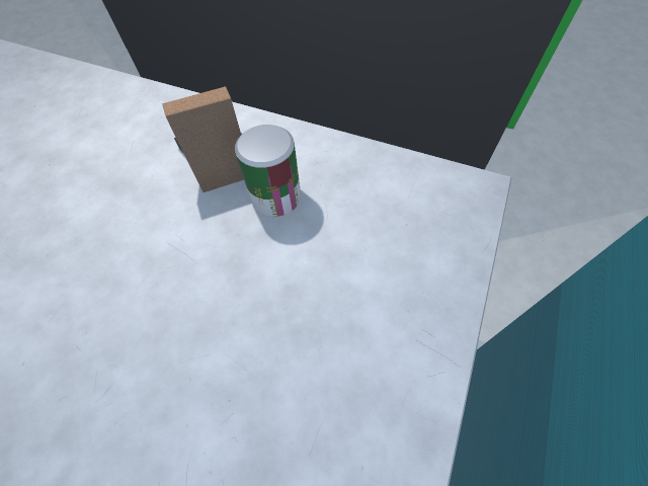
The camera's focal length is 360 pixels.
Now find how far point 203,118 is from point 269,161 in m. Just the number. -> 0.106
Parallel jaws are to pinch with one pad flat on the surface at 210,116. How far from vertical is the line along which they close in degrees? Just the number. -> 90
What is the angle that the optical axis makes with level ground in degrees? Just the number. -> 59
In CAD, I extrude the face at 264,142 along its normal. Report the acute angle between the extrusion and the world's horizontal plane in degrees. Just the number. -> 90
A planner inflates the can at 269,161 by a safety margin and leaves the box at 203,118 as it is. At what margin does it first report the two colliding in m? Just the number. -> 0.021
